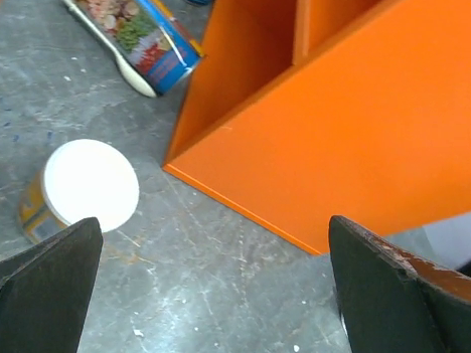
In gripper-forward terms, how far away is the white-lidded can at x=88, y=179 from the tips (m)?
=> 0.085 m.
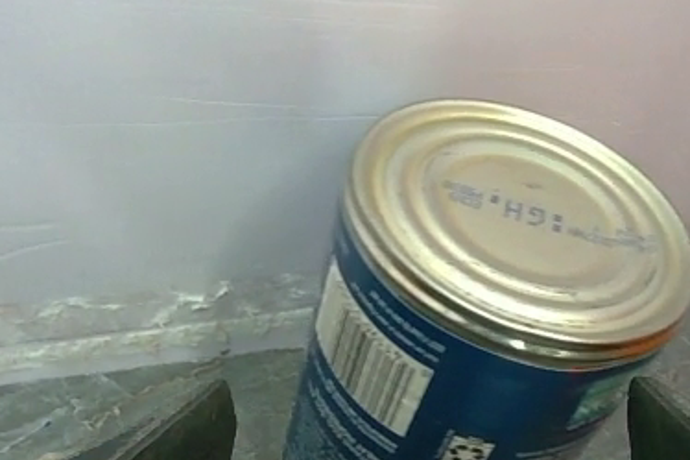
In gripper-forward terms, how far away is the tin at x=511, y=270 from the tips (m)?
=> 0.018 m.
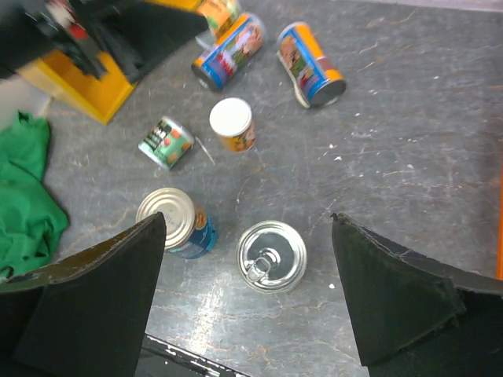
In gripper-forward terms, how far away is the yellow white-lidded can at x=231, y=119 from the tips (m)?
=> 0.303 m.
